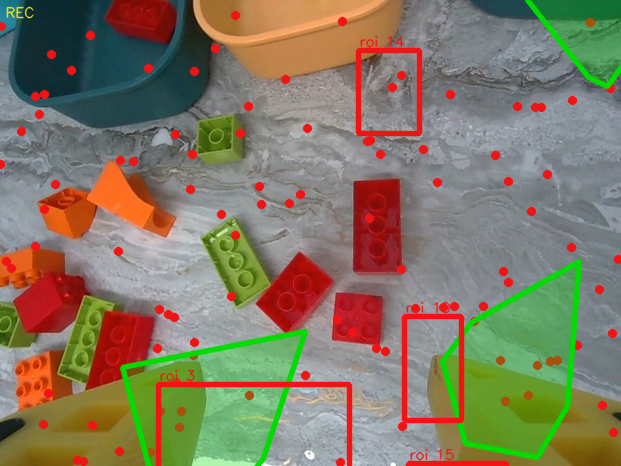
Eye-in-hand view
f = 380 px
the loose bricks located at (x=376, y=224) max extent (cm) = 6.4
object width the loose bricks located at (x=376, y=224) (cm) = 3.2
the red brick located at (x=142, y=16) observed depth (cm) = 35.4
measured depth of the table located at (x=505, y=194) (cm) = 26.1
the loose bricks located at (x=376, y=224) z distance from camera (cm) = 25.5
